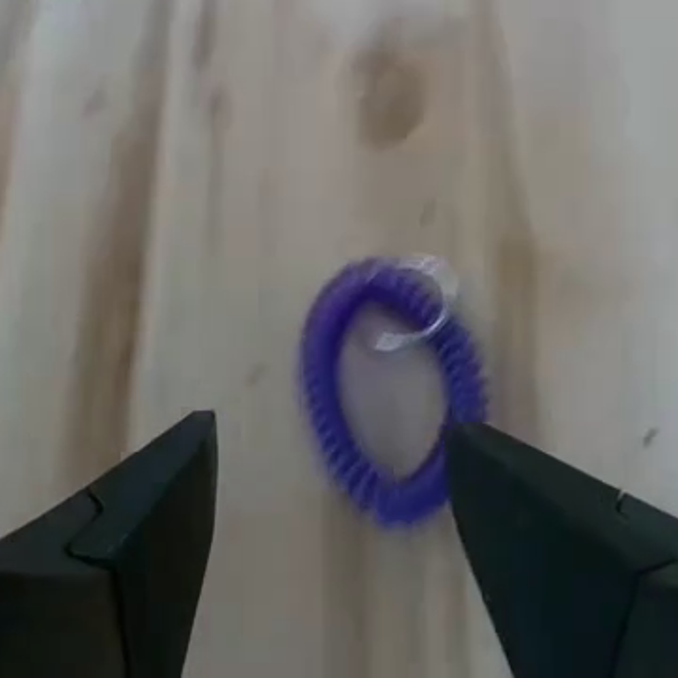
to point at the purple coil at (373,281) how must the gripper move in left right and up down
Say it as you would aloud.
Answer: right one centimetre and up two centimetres
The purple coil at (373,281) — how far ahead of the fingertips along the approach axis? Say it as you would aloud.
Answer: five centimetres
